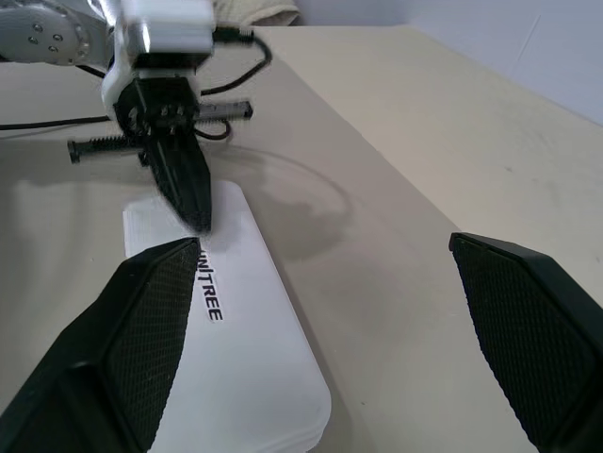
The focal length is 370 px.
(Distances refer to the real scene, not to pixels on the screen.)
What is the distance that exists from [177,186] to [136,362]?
0.661 ft

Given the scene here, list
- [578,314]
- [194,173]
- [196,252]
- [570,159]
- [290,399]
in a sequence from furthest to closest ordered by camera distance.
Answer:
[570,159], [194,173], [290,399], [196,252], [578,314]

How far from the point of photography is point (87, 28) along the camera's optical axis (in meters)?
0.274

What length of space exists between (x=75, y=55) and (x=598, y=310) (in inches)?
13.63

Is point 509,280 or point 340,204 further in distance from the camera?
point 340,204

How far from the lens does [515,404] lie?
0.073 m

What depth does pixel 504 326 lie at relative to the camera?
0.252 ft

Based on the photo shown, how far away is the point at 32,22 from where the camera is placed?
264 mm

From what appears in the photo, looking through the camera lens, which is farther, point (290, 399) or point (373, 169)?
point (373, 169)

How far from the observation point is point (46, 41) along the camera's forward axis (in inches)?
10.82

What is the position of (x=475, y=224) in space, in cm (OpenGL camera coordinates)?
(17.2, 0.0, -35.3)

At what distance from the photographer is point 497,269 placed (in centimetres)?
8.0

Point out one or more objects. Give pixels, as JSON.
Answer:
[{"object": "case", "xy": [254, 330]}]

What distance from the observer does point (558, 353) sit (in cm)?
6.3

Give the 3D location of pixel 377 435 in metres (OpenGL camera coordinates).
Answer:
(0.044, -0.112, -0.196)

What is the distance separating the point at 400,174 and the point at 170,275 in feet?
1.172

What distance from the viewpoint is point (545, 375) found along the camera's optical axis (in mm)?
65
